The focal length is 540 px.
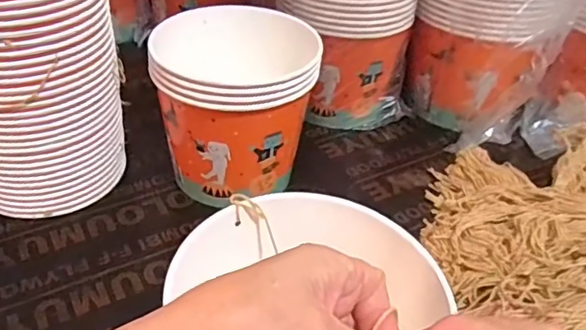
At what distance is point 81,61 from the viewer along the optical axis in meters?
0.481

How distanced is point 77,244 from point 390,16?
39.8 cm

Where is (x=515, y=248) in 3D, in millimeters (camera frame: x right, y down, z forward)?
(192, 72, 500)

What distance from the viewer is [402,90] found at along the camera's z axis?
72.0 centimetres

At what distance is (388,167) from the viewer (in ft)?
2.087

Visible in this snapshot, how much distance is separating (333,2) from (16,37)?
315mm

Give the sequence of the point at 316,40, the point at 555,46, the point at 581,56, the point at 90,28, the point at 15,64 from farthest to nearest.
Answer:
the point at 581,56
the point at 555,46
the point at 316,40
the point at 90,28
the point at 15,64

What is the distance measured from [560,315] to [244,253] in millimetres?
248

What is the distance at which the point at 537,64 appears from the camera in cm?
57.8

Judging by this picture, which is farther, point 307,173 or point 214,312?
point 307,173

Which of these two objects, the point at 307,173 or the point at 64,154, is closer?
the point at 64,154

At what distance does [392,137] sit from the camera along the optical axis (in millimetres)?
687

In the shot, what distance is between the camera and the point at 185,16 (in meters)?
0.543

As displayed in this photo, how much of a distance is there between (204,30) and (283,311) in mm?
358

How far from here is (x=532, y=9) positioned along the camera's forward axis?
22.17 inches

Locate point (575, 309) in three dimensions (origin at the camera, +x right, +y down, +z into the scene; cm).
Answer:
(21.1, 10.8, 43.9)

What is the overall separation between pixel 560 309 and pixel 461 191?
173 millimetres

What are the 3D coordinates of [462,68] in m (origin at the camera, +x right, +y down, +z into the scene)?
(0.186, -0.108, 0.622)

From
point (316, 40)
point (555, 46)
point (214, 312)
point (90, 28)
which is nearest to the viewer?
point (214, 312)

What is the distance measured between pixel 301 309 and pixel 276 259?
26 millimetres

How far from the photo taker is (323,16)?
1.923ft

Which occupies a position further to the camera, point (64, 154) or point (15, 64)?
point (64, 154)

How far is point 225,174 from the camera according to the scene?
0.524 meters
